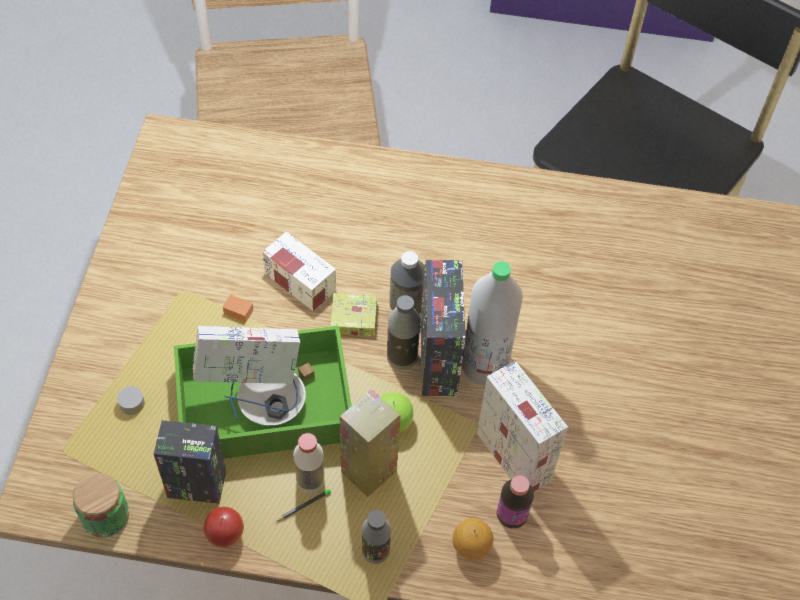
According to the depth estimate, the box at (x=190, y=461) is 6.3 feet from the camera.
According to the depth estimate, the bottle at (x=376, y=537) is 6.2 feet from the camera.
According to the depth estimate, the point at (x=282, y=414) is 6.9 feet from the camera.
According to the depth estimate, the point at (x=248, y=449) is 6.8 feet from the camera.
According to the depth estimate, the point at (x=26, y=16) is 12.2 feet from the camera.
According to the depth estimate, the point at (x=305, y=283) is 7.3 feet from the camera.
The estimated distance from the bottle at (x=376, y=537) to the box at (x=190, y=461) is 1.1 feet.
